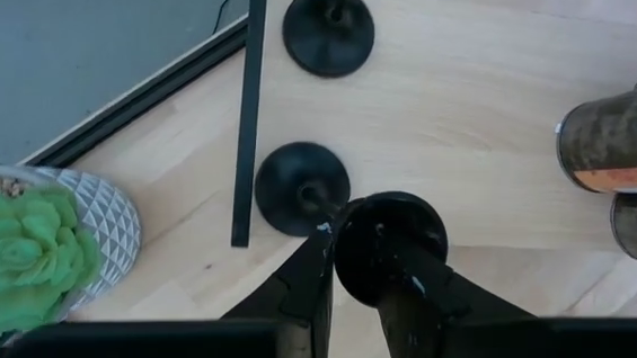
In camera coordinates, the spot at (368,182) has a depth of 27.6 cm.
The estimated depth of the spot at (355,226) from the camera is 11.1 cm.
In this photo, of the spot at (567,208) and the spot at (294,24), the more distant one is the spot at (567,208).
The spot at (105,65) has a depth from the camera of 118.3 cm.
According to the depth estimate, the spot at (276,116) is 26.6 cm from the camera.
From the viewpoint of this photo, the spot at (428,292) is 6.6 cm away.
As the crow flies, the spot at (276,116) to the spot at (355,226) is 17.1 cm.
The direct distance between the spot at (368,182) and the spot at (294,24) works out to 12.7 cm.
